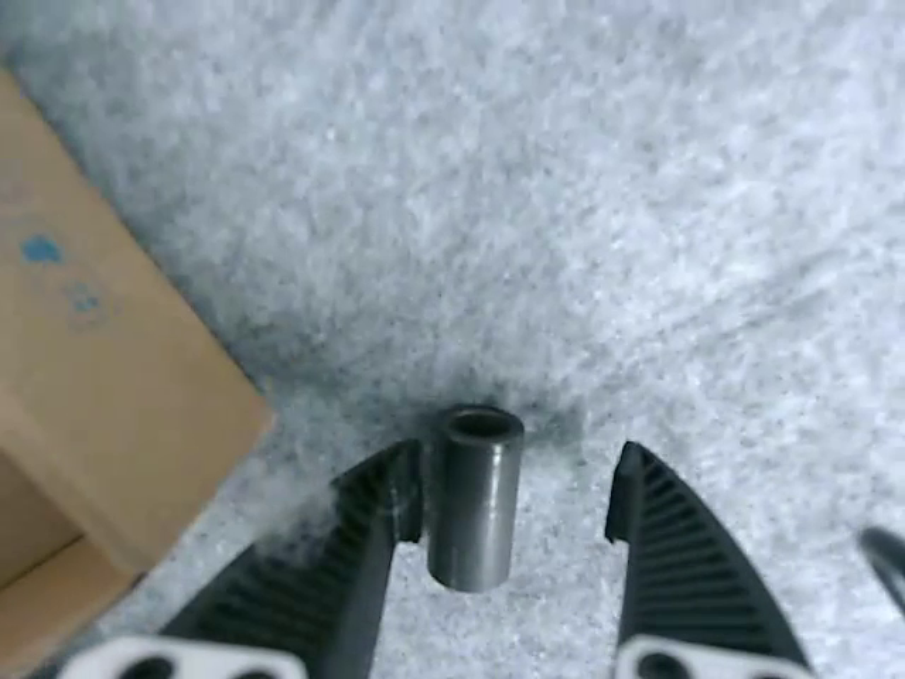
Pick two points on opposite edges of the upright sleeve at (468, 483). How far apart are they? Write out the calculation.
Real span: about 3.7 cm
Opposite edges: (457, 591), (477, 406)
Span in pixels = sqrt((477 - 457)^2 + (591 - 406)^2) = 186 px
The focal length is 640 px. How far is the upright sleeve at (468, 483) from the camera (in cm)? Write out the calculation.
Distance = focal length * real span / span in pixels = 640 * 3.7 / 186 = 12.7 cm
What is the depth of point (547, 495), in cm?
14.2
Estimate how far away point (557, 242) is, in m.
0.126
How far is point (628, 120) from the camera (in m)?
0.118
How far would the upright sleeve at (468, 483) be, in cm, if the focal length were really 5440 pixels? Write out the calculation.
Distance = focal length * real span / span in pixels = 5440 * 3.7 / 186 = 108.2 cm
